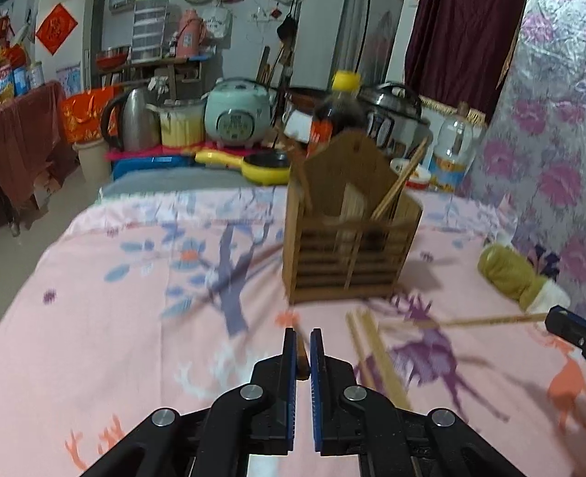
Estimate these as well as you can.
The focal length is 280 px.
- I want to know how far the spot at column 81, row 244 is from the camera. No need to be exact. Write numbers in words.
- thirty-eight centimetres
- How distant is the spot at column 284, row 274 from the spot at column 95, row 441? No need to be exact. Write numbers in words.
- twenty-nine centimetres
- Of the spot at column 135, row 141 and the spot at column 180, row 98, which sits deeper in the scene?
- the spot at column 180, row 98
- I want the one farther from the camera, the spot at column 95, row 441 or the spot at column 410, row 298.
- the spot at column 410, row 298
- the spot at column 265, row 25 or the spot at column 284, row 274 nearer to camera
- the spot at column 284, row 274
